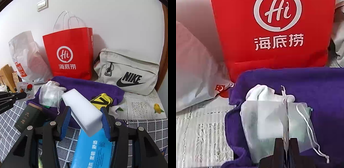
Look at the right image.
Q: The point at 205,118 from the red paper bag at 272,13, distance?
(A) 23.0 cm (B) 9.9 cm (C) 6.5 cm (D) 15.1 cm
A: (A)
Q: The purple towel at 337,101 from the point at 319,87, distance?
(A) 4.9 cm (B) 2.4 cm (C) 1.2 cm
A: (A)
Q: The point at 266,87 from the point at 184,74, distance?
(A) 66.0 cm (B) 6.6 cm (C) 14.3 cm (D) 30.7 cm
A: (C)
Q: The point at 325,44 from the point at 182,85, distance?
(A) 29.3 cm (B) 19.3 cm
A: (A)
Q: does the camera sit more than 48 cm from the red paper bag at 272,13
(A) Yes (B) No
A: (B)
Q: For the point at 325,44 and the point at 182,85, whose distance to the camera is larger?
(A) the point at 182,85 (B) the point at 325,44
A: (B)
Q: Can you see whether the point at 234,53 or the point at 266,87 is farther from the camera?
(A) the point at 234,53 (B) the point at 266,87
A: (A)
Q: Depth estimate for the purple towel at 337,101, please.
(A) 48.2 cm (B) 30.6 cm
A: (B)
